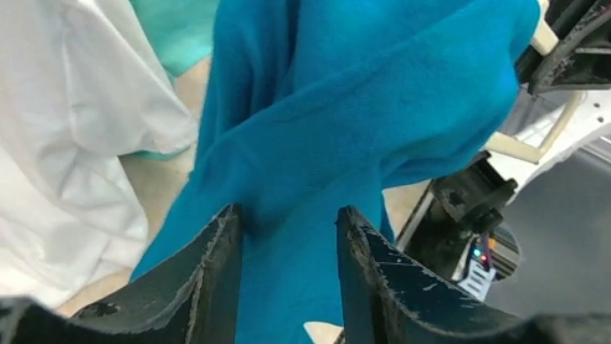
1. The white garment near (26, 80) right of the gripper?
No.
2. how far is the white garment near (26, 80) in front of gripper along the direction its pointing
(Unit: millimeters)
Roughly 197 mm.
